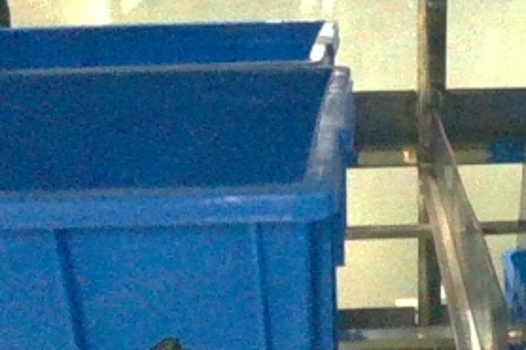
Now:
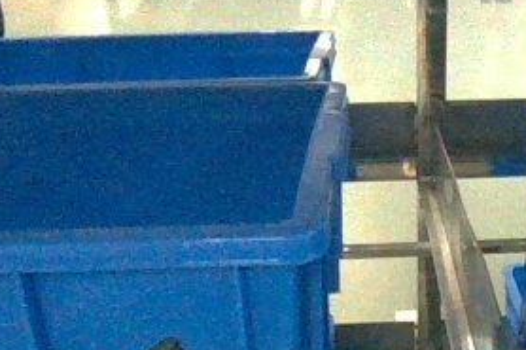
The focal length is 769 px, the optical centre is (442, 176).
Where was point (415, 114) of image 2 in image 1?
[415, 102]
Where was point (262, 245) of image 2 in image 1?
[276, 202]
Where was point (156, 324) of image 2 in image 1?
[177, 279]
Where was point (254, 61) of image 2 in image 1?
[260, 49]
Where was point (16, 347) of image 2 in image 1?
[48, 300]
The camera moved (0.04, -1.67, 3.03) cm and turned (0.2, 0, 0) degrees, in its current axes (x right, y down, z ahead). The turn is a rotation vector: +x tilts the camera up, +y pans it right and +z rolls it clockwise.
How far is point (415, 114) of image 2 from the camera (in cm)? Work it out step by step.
Match in image 1: (415, 102)
Lens distortion: small
Without the rotation = (415, 102) rotated by (-0.2, 0, 0) degrees = (415, 105)
Parallax in y = 105 - 114 = -9 px, too small to triangulate
Depth ~ 108.2 cm
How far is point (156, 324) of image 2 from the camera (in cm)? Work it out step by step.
Match in image 1: (177, 279)
Lens distortion: small
Without the rotation = (177, 279) rotated by (-0.2, 0, 0) degrees = (177, 282)
Parallax in y = 282 - 324 = -42 px
Pixels from centre = 282 - 176 = 106 px
Depth = (focal length * move down - pixels from centre * move ahead) / parallax = (769 * (-1.67) - 106 * 3.03) / (-42) = (-1284.23 - 321.18) / (-42) = -1605.41 / (-42) = 38.2 cm
